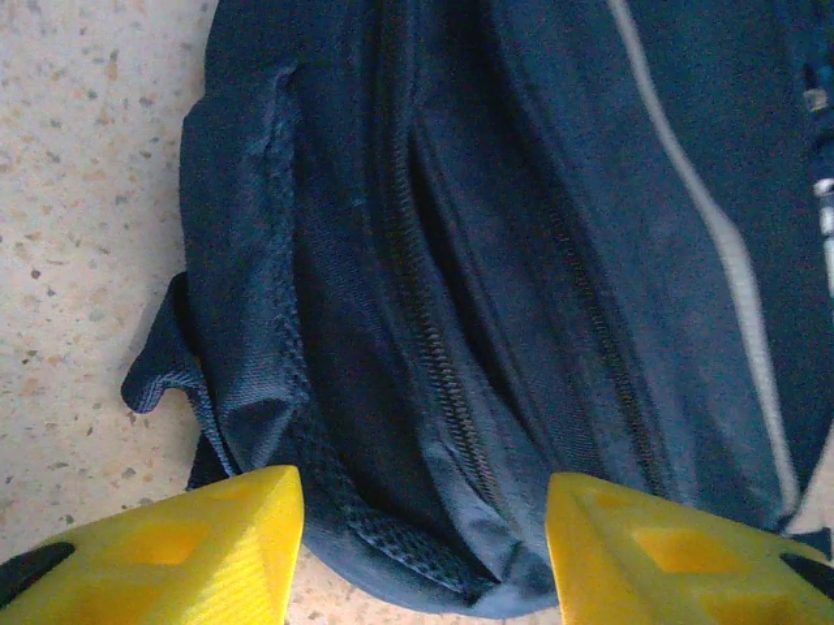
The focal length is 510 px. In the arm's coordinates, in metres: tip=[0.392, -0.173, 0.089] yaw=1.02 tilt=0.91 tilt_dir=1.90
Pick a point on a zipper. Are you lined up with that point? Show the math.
Zipper: pixel (395, 29)
Spot straight below the gripper: (326, 475)
Error right in the image ≈ 0.003 m
Error up in the image ≈ 0.110 m
Image right, in the arm's axes = (cos(yaw), sin(yaw)) = (cos(1.02), sin(1.02)) = (0.523, 0.852)
Image up, in the arm's axes = (-sin(yaw), cos(yaw)) = (-0.852, 0.523)
Move = error right * image right + error up * image up = 0.003 * (0.523, 0.852) + 0.110 * (-0.852, 0.523) = (-0.092, 0.060) m
Goal = tip + move = (0.392, -0.173) + (-0.092, 0.060) = (0.300, -0.113) m
Distance to move = sqrt((-0.092)^2 + 0.060^2) = 0.110 m
Lined up (within 0.02 m)? 0.110 >= 0.02, so no
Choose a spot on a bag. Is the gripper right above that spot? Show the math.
Bag: pixel (537, 253)
Spot straight below the gripper: (326, 475)
Error right in the image ≈ 0.054 m
Error up in the image ≈ 0.061 m
Image right, in the arm's axes = (cos(yaw), sin(yaw)) = (cos(1.02), sin(1.02)) = (0.523, 0.852)
Image up, in the arm's axes = (-sin(yaw), cos(yaw)) = (-0.852, 0.523)
Move = error right * image right + error up * image up = 0.054 * (0.523, 0.852) + 0.061 * (-0.852, 0.523) = (-0.024, 0.078) m
Goal = tip + move = (0.392, -0.173) + (-0.024, 0.078) = (0.368, -0.095) m
Distance to move = sqrt((-0.024)^2 + 0.078^2) = 0.082 m
Lined up (within 0.02 m)? 0.082 >= 0.02, so no
